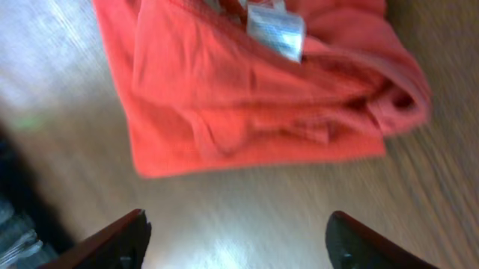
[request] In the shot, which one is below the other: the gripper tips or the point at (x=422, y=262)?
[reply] the point at (x=422, y=262)
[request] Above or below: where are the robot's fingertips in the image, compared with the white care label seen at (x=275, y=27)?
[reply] below
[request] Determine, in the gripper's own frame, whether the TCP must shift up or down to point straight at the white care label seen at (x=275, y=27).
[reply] up
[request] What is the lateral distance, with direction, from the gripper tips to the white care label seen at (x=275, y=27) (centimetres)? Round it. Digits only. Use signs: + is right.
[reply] +2
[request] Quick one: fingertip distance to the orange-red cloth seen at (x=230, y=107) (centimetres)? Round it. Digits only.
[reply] 9
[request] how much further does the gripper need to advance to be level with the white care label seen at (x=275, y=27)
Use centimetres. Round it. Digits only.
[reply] 8
